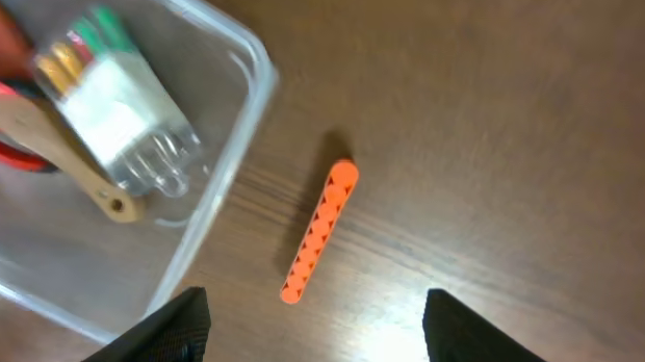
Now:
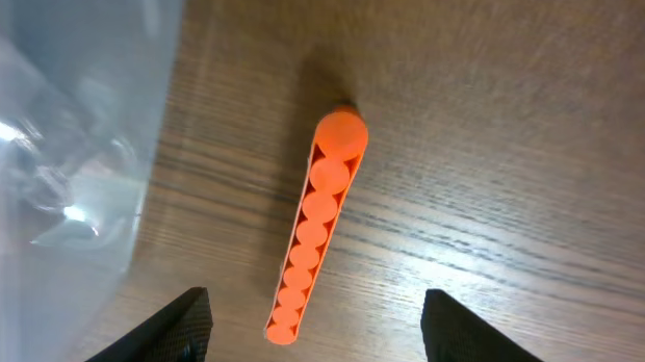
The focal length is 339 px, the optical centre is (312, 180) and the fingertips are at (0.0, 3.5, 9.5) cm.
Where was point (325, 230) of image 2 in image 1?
[328, 226]
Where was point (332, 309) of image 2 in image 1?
[322, 287]
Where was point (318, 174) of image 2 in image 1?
[329, 193]
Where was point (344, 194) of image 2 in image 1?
[341, 207]
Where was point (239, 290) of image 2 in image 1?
[264, 268]
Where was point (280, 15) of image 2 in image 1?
[318, 107]
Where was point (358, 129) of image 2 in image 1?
[353, 172]
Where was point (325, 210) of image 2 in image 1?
[329, 214]
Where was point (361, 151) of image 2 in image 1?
[353, 183]
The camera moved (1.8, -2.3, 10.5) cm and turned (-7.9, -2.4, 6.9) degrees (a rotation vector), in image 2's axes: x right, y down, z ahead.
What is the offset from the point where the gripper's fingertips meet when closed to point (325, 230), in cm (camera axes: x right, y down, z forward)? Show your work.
Same point in image 1: (328, 226)
Lens distortion: small
With the camera's turn undone = (328, 226) rotated by (7.9, 2.4, -6.9) degrees = (345, 176)
Parallax in y = 176 − 230 = -54 px
Pixels from centre = 176 − 180 = -4 px
Depth = (focal length × move down − pixels from centre × move ahead) / parallax = (339 × (-2.3) − (-4) × 10.5) / (-54) = (-779.7 − (-42)) / (-54) = -737.7 / (-54) = 13.7 cm
Right of the camera = (x − centre x) × depth / focal length = (325 − 312) × 13.7 / 339 = 0.5 cm
Down from the camera = (y − centre y) × depth / focal length = (230 − 180) × 13.7 / 339 = 2.0 cm
From the fingertips = (right, down, depth) − fingertips = (0.5, 2.0, 13.7) − (0.0, 3.5, 9.5) = (0.5, -1.5, 4.2) cm
Would the fingertips close on that exact spot? no
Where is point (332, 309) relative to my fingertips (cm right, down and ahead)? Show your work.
Same point in image 1: (322, 287)
Lens distortion: small
With the camera's turn undone = (322, 287) rotated by (7.9, 2.4, -6.9) degrees = (345, 235)
Parallax in y = 235 − 309 = -74 px
Pixels from centre = 235 − 180 = 55 px
Depth = (focal length × move down − pixels from centre × move ahead) / parallax = (339 × (-2.3) − 55 × 10.5) / (-74) = (-779.7 − 577.5) / (-74) = -1357.2 / (-74) = 18.3 cm
Right of the camera = (x − centre x) × depth / focal length = (332 − 312) × 18.3 / 339 = 1.1 cm
Down from the camera = (y − centre y) × depth / focal length = (309 − 180) × 18.3 / 339 = 7.0 cm
From the fingertips = (right, down, depth) − fingertips = (1.1, 7.0, 18.3) − (0.0, 3.5, 9.5) = (1.1, 3.5, 8.8) cm
Would the fingertips close on that exact spot? no
